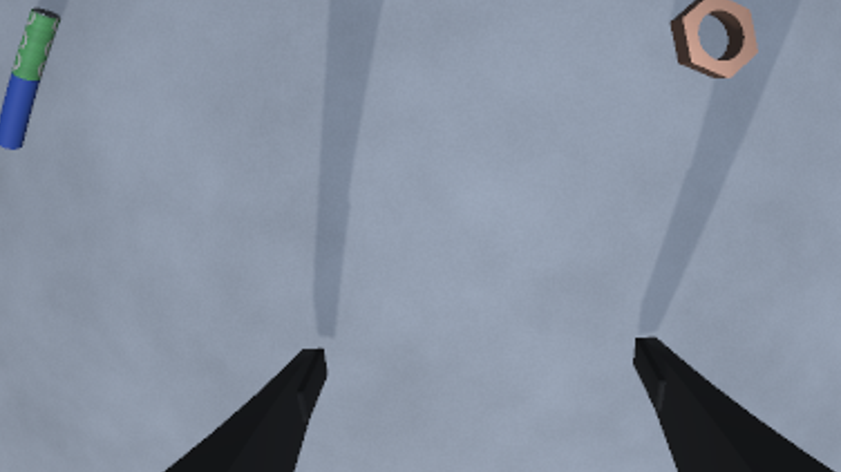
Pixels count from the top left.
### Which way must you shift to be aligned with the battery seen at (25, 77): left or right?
left

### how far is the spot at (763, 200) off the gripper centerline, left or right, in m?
0.081 meters right

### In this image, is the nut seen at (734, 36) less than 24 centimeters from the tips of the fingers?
yes

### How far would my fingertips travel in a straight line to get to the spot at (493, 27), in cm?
8.8 centimeters

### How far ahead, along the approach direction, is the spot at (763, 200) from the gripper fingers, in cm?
0.6 centimeters

